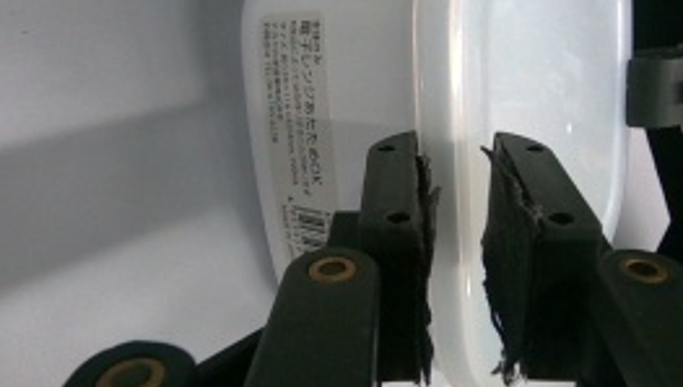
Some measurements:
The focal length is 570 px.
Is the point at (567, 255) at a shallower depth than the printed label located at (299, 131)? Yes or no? yes
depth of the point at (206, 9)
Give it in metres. about 0.160 metres
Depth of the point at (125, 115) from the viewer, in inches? about 5.4 inches
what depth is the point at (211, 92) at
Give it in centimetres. about 15.6 centimetres
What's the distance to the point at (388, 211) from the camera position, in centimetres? about 8.3 centimetres
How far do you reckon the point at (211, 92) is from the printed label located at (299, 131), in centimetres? about 2.9 centimetres
